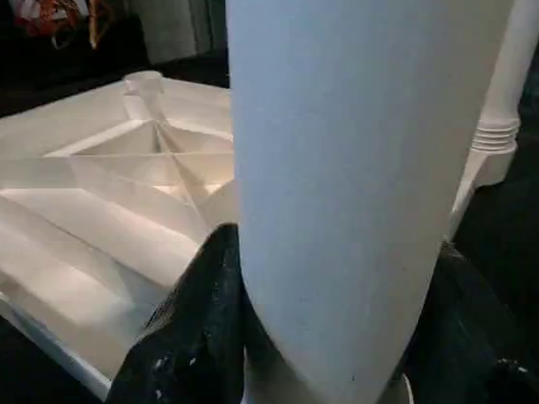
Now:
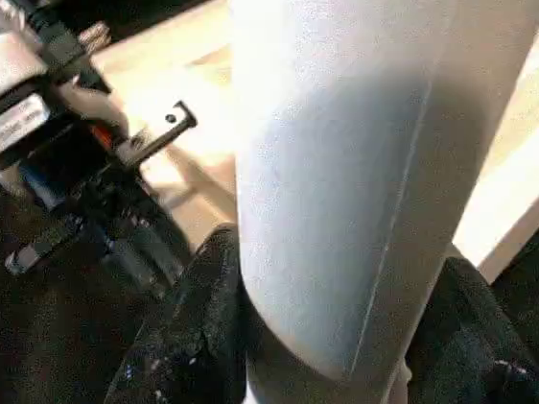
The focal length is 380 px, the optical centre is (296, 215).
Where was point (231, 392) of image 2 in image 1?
on the gripper
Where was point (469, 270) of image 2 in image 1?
on the gripper
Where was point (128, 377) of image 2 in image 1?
on the gripper
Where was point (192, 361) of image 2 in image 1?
on the gripper
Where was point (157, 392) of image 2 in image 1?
on the gripper
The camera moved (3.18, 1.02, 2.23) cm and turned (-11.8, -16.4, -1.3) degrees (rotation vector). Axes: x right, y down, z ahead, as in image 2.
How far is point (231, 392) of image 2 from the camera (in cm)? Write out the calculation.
Match in image 1: it moves with the camera, so can't triangulate
Depth by eye ≈ 6.6 cm
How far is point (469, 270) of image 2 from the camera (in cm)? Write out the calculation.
Match in image 1: it moves with the camera, so can't triangulate
Depth by eye ≈ 7.2 cm
